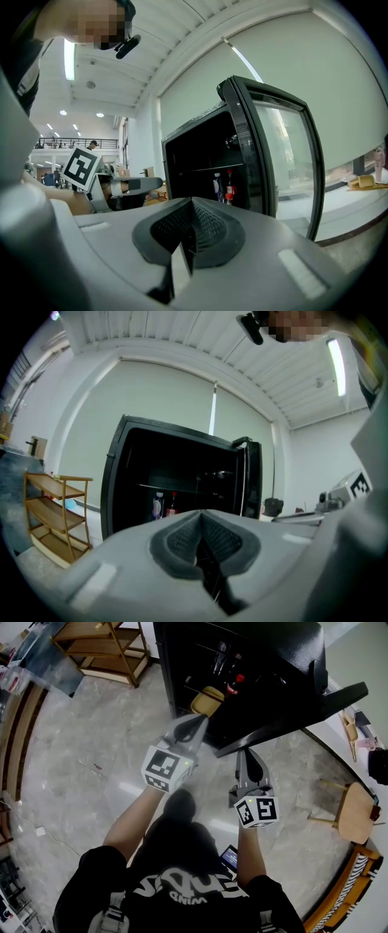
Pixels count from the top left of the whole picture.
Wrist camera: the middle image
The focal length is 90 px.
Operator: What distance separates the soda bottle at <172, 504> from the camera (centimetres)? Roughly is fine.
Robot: 42
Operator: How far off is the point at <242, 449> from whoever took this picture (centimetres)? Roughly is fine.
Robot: 28
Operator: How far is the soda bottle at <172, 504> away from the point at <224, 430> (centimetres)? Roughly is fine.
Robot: 115
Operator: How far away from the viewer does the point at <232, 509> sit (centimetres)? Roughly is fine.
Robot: 25
